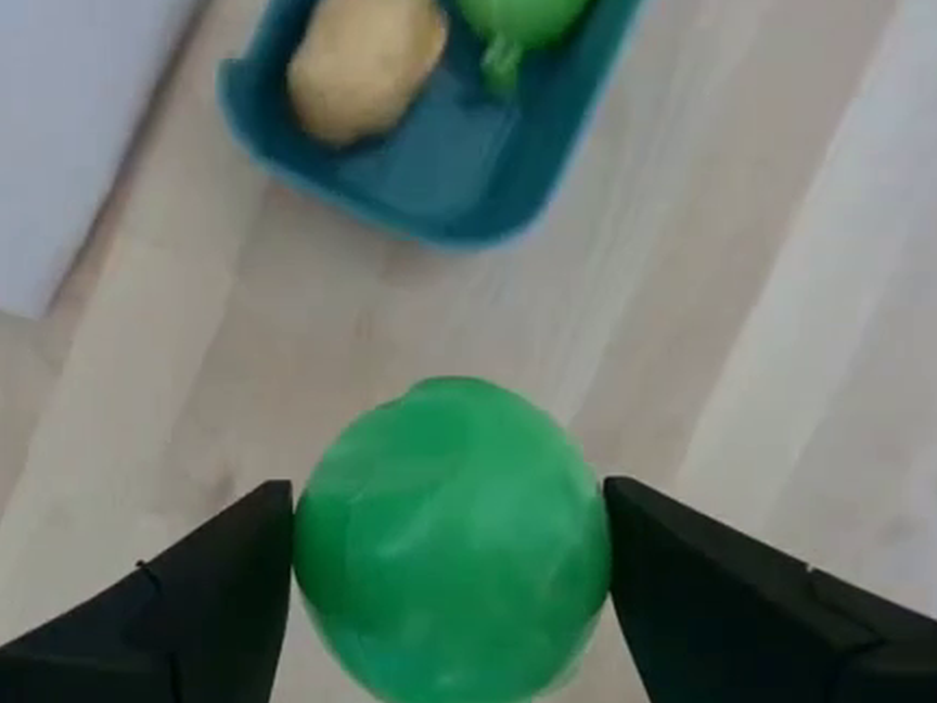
I'm trying to tell which is farther from the camera, the green ball at pixel [450, 528] or the shallow teal plastic tupperware at pixel [450, 181]. -> the shallow teal plastic tupperware
What's the green ball at pixel [450, 528]'s width (m)? -> 0.040 meters
